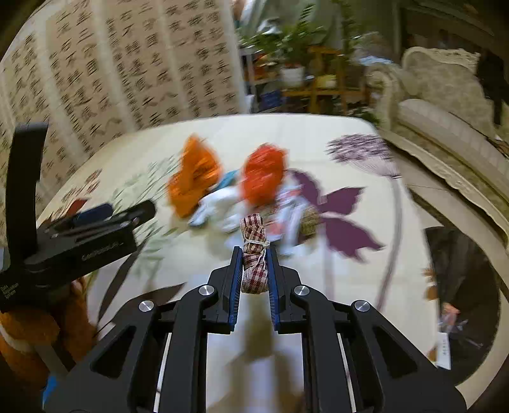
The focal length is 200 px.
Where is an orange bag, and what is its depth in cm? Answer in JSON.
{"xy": [194, 181], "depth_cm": 21.0}
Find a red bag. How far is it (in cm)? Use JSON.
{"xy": [262, 178], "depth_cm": 17.3}
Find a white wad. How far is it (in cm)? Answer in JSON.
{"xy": [219, 203], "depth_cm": 17.5}
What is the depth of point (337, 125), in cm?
32.9
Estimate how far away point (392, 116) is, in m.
1.103
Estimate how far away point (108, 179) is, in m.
0.317
